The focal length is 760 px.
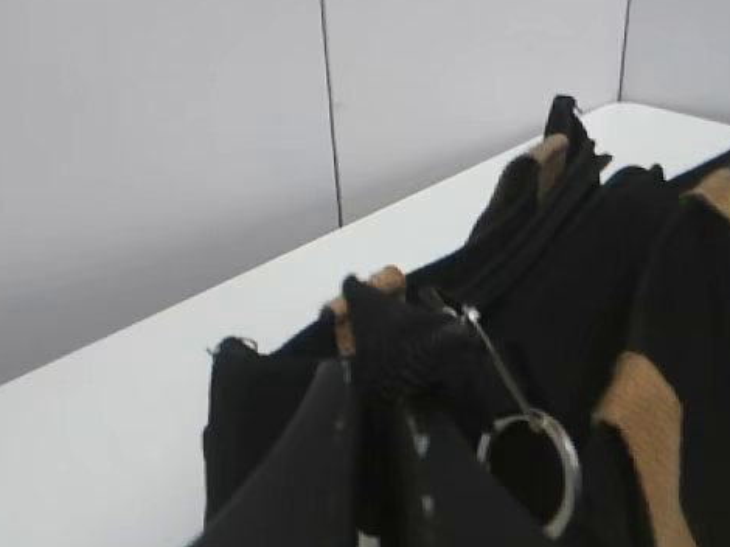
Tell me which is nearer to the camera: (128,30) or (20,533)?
(20,533)

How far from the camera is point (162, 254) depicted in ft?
1.951

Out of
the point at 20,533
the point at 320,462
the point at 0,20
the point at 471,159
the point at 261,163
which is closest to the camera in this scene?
the point at 320,462

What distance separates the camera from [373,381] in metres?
0.108

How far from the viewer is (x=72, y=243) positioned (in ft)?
1.793

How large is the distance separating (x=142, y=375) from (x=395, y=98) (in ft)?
1.159

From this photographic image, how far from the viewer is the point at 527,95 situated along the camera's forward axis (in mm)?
792

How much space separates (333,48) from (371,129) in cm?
9.0

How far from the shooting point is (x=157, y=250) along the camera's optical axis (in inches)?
23.26

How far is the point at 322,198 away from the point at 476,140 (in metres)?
0.193

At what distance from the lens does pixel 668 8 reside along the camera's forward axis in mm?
799

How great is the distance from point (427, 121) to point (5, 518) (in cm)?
48.9

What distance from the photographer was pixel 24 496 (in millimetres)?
385

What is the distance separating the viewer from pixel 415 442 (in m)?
0.093

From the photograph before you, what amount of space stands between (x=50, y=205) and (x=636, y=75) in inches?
25.48

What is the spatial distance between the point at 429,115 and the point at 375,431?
25.14 inches

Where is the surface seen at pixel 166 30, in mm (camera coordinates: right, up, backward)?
(-139, 170, -524)

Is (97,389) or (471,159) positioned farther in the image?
(471,159)

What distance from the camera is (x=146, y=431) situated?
415 millimetres

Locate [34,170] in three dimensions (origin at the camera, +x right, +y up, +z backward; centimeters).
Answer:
(-22.1, 7.0, -50.9)

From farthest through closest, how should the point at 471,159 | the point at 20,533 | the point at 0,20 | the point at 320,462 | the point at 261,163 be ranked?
1. the point at 471,159
2. the point at 261,163
3. the point at 0,20
4. the point at 20,533
5. the point at 320,462

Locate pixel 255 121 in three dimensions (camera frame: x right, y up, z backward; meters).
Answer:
(-0.087, 0.121, -0.599)

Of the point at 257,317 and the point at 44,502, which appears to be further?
the point at 257,317
